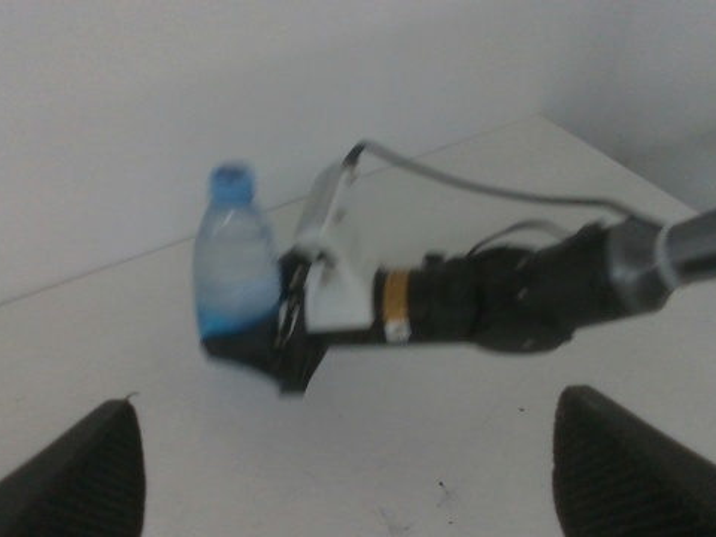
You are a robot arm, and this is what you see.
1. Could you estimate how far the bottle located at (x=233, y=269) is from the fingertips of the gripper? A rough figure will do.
roughly 14 in
